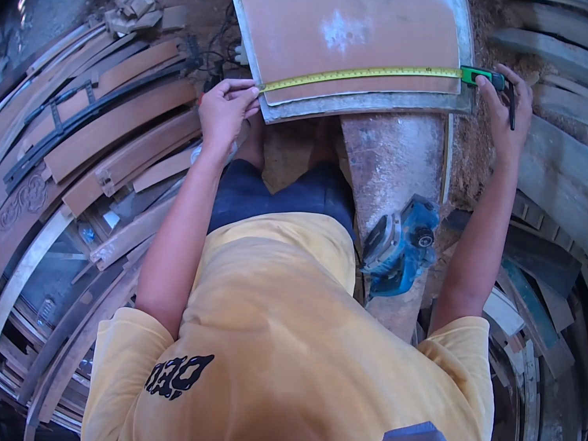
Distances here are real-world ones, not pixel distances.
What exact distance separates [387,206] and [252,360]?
449 millimetres

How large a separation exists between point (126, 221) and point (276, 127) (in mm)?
943

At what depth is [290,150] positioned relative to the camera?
49.34 inches

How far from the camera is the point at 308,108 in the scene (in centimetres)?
40.3

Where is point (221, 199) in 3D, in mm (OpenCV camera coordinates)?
(-191, -55, 615)

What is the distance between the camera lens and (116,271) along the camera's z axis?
1069 millimetres

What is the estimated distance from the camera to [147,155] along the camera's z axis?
0.98 meters

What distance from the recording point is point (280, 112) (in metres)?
0.42

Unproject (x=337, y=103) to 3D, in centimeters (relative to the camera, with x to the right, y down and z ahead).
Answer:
(7.4, -20.7, 38.7)

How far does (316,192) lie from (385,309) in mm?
512

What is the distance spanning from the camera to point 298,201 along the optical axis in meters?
0.56

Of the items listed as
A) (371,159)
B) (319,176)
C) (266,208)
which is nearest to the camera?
(371,159)

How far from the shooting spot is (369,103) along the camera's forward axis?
1.230 ft

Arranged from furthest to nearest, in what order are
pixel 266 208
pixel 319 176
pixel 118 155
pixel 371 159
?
pixel 118 155 > pixel 319 176 > pixel 266 208 > pixel 371 159

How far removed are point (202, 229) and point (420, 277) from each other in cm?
64.5

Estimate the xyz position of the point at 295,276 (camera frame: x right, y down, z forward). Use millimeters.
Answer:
(2, 70, 301)

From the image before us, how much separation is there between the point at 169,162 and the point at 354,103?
1.05 m

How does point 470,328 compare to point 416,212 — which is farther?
point 416,212

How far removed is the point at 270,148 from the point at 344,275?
3.164 ft

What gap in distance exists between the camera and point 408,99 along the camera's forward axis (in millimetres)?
350

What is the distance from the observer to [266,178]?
4.509 feet

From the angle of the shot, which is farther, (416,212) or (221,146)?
(416,212)

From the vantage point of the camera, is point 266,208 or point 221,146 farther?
point 266,208
